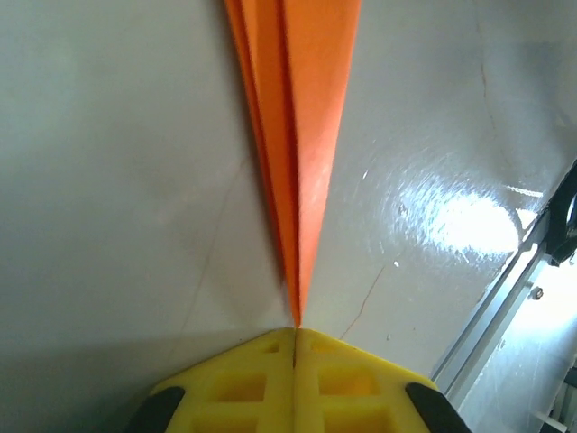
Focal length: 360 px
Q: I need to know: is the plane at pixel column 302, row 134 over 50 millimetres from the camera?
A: yes
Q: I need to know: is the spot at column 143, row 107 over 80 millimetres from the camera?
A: no
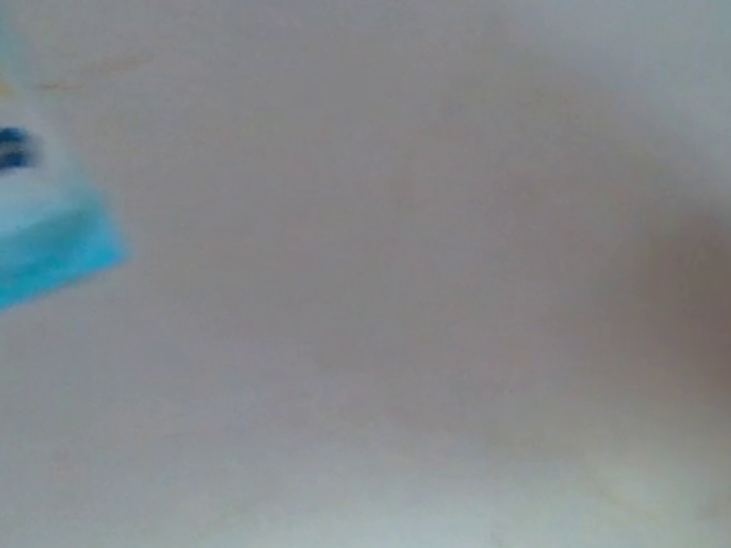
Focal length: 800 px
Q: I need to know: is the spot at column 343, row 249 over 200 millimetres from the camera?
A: yes
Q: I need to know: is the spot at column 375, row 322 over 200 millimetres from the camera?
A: yes
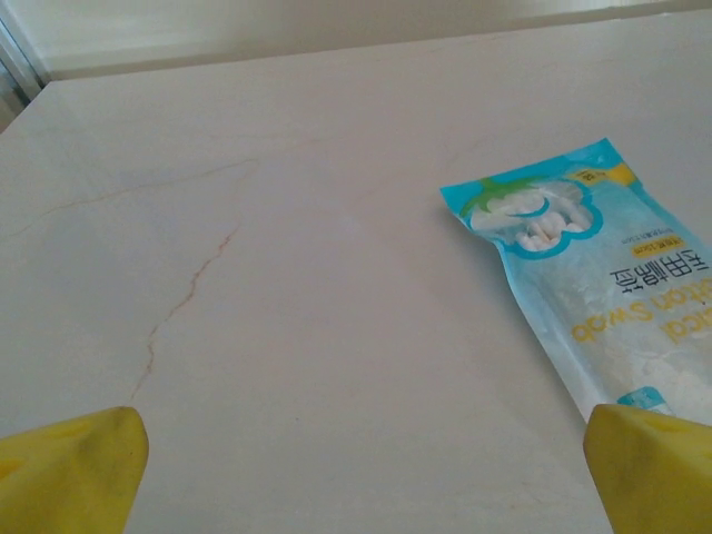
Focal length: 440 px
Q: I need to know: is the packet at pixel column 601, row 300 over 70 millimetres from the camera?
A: yes
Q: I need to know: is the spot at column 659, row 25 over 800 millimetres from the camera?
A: no
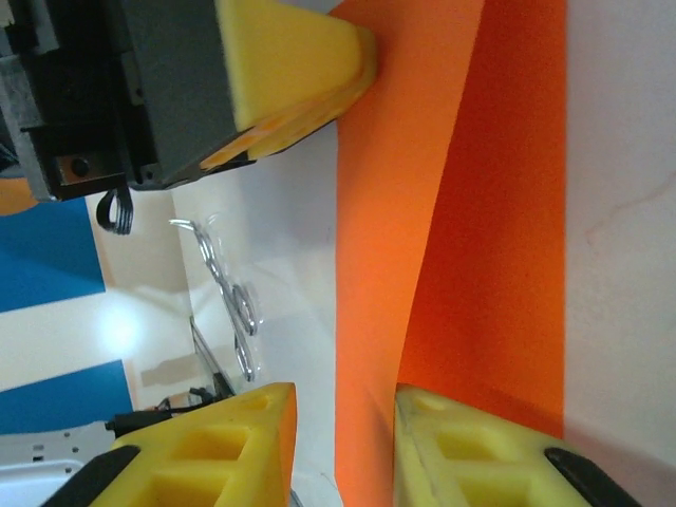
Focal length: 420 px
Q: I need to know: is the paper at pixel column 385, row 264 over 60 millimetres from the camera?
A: yes
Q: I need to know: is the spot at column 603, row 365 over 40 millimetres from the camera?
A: yes
